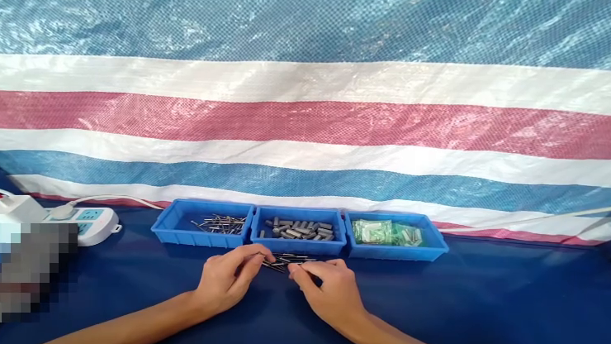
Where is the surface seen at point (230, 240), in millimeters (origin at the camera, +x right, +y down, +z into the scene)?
(-120, 145, 387)

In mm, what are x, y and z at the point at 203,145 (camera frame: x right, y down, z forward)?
(-151, -49, 373)

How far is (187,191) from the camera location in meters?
0.453

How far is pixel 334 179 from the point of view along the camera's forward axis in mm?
418

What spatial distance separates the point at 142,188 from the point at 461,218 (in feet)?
1.908

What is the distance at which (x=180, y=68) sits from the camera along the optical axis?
0.313m

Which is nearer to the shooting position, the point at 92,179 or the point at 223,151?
the point at 223,151

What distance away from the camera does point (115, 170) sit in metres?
0.408

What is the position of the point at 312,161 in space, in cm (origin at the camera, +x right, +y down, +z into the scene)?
(0.8, -1.8, 38.7)

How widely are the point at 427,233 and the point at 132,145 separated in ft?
1.660

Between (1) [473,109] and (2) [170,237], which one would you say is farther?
(2) [170,237]

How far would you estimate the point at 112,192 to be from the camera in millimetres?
457

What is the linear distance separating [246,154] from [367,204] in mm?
233

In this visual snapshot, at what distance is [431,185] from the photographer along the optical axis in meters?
0.427

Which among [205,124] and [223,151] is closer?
[205,124]

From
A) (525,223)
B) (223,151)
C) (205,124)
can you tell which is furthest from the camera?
(525,223)

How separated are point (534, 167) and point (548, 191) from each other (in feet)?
0.268

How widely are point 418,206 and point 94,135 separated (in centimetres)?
54.4

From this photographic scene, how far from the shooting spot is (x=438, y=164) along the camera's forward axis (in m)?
0.396

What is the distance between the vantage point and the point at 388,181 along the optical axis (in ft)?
1.382

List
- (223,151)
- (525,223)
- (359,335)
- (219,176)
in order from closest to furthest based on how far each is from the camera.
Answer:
(359,335), (223,151), (219,176), (525,223)

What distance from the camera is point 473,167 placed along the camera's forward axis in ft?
1.306

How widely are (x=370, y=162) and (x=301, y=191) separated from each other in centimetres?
12.3
